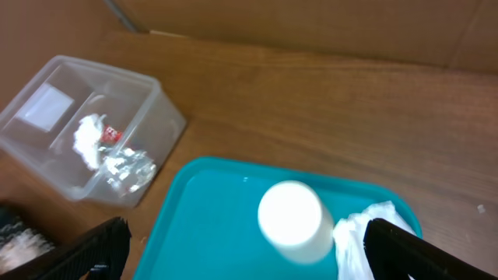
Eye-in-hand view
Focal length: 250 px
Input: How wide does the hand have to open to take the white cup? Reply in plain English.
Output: Maybe 0.056 m.
